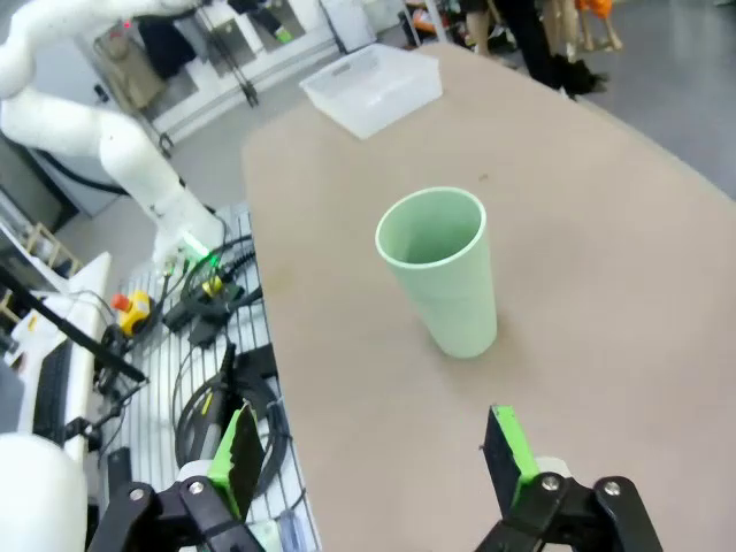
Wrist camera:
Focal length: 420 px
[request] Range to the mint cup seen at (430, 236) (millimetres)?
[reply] 365
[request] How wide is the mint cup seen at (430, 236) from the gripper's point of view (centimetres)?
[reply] 7.4
